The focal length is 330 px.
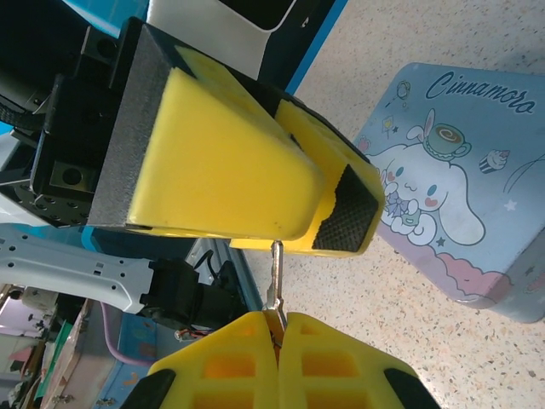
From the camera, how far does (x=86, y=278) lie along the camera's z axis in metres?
0.41

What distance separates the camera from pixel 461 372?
0.23 m

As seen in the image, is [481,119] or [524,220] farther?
[481,119]

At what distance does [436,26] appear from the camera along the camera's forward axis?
38.1 cm

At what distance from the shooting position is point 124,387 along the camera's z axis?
0.70 meters

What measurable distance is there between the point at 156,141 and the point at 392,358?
0.211 feet

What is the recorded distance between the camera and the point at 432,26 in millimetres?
386

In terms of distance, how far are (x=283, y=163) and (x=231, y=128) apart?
1.2cm

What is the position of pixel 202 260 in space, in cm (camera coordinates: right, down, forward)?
(-15.3, 11.2, 71.4)

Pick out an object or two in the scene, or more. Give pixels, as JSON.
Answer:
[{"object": "key", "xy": [274, 274]}]

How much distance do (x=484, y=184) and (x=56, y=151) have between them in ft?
0.69

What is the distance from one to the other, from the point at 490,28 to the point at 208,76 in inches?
14.10

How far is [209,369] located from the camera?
6.9 cm

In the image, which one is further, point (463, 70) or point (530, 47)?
point (530, 47)

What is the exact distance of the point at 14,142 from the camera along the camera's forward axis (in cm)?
23.5

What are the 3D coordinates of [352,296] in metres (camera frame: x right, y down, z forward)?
(0.080, 0.091, 0.341)

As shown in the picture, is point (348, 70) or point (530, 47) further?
point (348, 70)

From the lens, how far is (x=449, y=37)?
0.36 meters
